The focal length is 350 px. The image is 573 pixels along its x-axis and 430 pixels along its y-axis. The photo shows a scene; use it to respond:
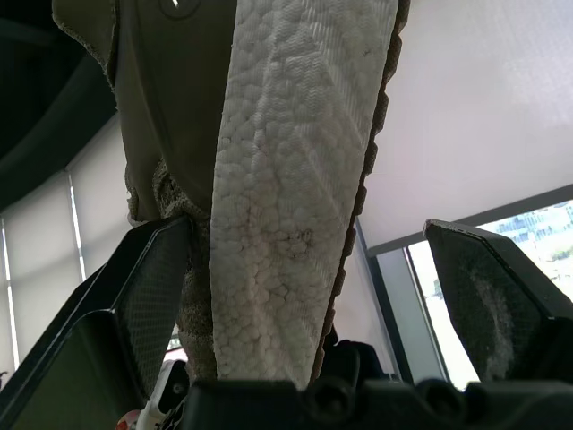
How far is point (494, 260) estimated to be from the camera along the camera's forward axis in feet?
0.241

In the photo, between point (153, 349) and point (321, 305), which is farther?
point (321, 305)

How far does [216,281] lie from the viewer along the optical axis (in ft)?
0.319

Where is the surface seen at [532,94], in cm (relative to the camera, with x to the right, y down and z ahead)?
(55.8, -26.2, 77.4)

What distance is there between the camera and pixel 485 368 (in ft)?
0.251

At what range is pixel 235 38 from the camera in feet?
0.281

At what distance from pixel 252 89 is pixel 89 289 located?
57 mm

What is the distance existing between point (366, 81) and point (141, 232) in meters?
0.068

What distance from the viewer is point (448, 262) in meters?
0.093

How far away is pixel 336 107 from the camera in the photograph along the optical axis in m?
0.088

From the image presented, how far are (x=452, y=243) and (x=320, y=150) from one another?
43mm

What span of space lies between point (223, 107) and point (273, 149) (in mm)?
21

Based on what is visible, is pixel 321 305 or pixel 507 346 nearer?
pixel 507 346

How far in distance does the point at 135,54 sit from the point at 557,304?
0.383 feet

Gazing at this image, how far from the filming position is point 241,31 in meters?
0.085

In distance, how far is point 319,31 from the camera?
3.26 inches

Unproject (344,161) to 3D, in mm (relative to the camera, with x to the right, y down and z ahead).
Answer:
(16, -13, 94)

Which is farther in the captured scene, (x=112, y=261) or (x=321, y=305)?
(x=321, y=305)

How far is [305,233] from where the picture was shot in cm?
9.6

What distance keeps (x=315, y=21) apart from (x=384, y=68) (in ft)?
0.074

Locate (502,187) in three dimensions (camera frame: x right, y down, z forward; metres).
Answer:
(0.520, -0.056, 0.822)
